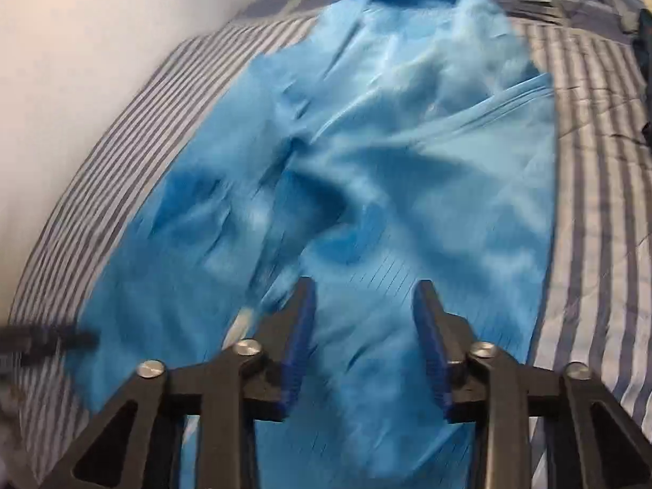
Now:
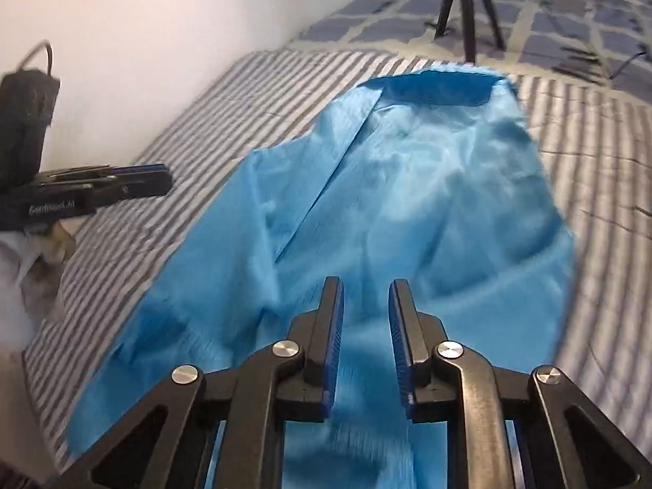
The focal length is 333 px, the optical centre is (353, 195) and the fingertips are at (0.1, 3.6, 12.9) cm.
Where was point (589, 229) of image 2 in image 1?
[576, 161]
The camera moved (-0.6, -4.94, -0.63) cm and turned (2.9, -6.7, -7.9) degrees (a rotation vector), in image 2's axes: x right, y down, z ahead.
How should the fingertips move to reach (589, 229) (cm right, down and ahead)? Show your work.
In image 1: (576, 161)
Lens distortion: too large to triangulate
Depth by eye ≈ 24.6 cm
Right of the camera ≈ 21.5 cm
Down from the camera ≈ 3.1 cm
From the fingertips = (right, down, depth) - fingertips = (21.5, 3.1, 24.6) - (0.1, 3.6, 12.9) = (21.4, -0.5, 11.7) cm
If I closed now, would that point be between the fingertips? no
